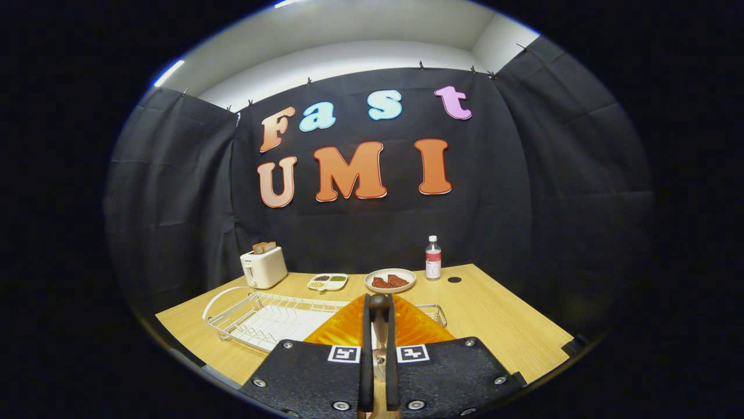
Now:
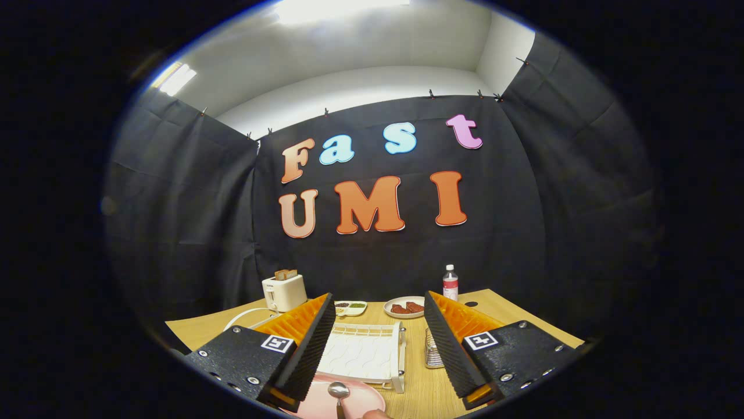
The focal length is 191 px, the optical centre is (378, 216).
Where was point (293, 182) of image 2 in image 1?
[272, 150]
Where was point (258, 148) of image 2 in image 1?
[238, 120]
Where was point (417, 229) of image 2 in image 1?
[399, 197]
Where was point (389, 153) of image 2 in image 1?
[373, 119]
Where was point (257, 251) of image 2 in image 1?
[236, 224]
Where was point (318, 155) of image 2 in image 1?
[298, 122]
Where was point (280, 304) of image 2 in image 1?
[259, 280]
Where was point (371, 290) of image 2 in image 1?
[352, 260]
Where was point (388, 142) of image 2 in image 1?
[372, 108]
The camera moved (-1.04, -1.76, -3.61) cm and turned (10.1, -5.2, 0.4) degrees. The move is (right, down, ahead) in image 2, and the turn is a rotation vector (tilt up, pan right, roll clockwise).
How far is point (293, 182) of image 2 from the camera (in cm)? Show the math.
Same point in image 1: (272, 150)
Lens distortion: too large to triangulate
Depth by eye ~ 112.5 cm
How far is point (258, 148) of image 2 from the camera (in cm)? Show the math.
Same point in image 1: (238, 120)
Lens distortion: too large to triangulate
Depth by eye ~ 127.2 cm
